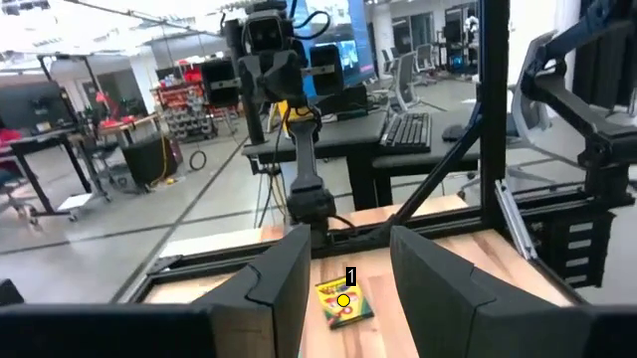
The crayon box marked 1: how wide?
Approximately 0.070 m.
